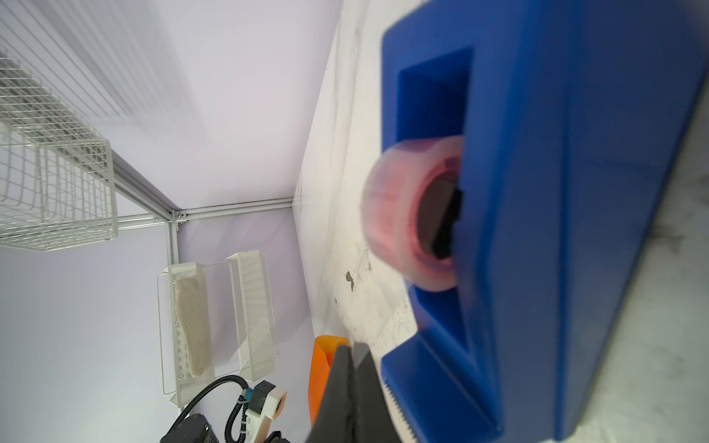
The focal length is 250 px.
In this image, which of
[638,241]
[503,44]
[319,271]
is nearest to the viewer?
[503,44]

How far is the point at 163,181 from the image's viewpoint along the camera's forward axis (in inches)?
24.24

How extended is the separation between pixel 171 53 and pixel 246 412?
18.91 inches

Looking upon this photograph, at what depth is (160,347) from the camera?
712 mm

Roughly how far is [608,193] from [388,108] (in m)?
0.065

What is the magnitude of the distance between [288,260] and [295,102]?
0.581 m

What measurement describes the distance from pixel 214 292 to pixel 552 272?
2.951 ft

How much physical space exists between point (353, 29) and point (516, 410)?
0.292 m

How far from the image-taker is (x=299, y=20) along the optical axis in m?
0.300

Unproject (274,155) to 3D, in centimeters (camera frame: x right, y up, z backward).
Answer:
(-18.4, 13.9, -60.6)

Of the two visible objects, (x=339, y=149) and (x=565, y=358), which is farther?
(x=339, y=149)

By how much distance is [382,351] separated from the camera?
0.962 ft

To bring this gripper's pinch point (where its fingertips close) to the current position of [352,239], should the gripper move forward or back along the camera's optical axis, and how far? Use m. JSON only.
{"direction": "forward", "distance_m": 0.242}

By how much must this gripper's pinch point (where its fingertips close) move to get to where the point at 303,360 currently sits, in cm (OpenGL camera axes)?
(-15.8, -40.5, -74.9)

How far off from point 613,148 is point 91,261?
1061 mm

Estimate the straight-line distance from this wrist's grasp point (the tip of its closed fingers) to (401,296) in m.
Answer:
0.147

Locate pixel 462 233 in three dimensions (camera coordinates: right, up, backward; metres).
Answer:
(0.029, -0.004, -0.064)

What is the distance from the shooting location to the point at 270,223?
2.985 feet

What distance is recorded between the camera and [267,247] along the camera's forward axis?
2.917 feet

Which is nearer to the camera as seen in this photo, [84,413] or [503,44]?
[503,44]

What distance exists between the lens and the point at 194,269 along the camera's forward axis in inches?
27.60

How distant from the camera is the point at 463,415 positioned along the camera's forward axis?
0.094 meters

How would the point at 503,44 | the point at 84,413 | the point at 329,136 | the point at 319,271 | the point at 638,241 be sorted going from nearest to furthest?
the point at 503,44
the point at 638,241
the point at 329,136
the point at 319,271
the point at 84,413

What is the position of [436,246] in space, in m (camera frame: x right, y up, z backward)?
(0.024, -0.008, -0.070)

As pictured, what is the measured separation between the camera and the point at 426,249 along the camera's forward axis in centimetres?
7.1

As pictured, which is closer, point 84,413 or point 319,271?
point 319,271

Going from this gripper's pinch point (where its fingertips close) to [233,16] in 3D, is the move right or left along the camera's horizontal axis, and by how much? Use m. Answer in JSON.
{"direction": "left", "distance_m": 0.133}
